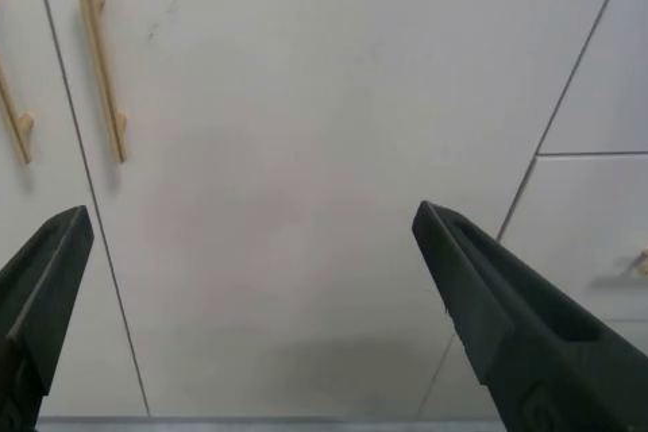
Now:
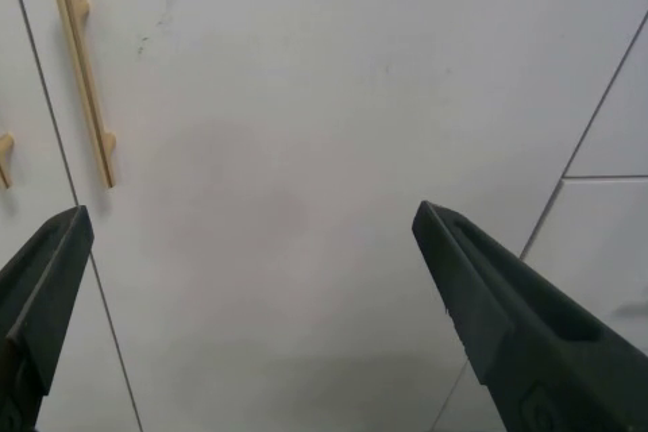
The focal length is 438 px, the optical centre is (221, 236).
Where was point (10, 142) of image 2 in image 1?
[29, 122]
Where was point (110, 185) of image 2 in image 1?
[121, 161]
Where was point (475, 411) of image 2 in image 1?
[461, 386]
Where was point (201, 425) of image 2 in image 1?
[202, 402]
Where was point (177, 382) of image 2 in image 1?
[180, 358]
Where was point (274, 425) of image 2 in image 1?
[272, 402]
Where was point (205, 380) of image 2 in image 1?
[207, 355]
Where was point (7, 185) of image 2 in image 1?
[27, 161]
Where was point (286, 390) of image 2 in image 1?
[284, 366]
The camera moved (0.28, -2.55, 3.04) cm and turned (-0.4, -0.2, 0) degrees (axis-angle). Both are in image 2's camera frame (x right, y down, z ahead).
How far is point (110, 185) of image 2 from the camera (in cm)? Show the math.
Match in image 1: (121, 161)
Lens distortion: small
With the camera's turn undone = (121, 161) rotated by (0.4, 0.2, 0) degrees = (122, 158)
Disparity in y = 158 - 185 = -27 px
Pixels from centre = 158 - 236 = -78 px
Depth = (focal length * move down - pixels from centre * move ahead) / disparity = (438 * (-2.55) - (-78) * 3.04) / (-27) = (-1116.9 - (-237.12)) / (-27) = -879.78 / (-27) = 32.6 cm
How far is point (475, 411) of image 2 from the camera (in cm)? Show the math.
Match in image 1: (461, 386)
Lens distortion: small
With the camera's turn undone = (461, 386) rotated by (0.4, 0.2, 0) degrees = (462, 383)
Disparity in y = 383 - 411 = -28 px
Pixels from centre = 383 - 236 = 147 px
Depth = (focal length * move down - pixels from centre * move ahead) / disparity = (438 * (-2.55) - 147 * 3.04) / (-28) = (-1116.9 - 446.88) / (-28) = -1563.78 / (-28) = 55.8 cm
